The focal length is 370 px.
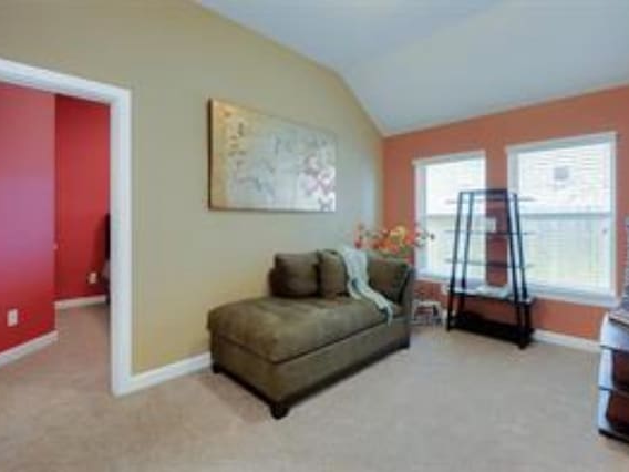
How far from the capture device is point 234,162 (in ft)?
10.1

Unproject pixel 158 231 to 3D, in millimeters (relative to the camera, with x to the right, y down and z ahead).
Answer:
(-1118, -36, 2694)

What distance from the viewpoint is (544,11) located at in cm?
274

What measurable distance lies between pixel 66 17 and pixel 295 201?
210cm

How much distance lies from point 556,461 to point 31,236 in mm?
4162

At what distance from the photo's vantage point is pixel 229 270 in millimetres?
3125

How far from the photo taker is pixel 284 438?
201 cm

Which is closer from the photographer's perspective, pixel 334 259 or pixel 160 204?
pixel 160 204

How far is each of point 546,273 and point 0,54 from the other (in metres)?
4.48

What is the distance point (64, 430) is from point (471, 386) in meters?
2.53

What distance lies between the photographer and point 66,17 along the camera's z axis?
2.26 meters

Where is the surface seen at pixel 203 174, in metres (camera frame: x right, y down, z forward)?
(-0.87, -0.48, 2.94)

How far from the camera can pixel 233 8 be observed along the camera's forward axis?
9.64 ft

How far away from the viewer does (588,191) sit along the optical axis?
3280 millimetres

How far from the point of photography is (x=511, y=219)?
142 inches

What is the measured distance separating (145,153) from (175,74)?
0.65 m

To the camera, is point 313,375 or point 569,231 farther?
point 569,231

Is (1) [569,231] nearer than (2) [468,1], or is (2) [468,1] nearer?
(2) [468,1]

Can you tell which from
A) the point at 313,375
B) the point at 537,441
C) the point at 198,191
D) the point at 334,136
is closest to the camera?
the point at 537,441

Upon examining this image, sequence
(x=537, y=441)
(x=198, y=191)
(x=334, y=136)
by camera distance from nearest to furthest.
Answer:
(x=537, y=441), (x=198, y=191), (x=334, y=136)

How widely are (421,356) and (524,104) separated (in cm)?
261

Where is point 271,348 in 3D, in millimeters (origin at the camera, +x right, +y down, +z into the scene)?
(-252, 668, 2202)

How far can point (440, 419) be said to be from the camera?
2.16 metres
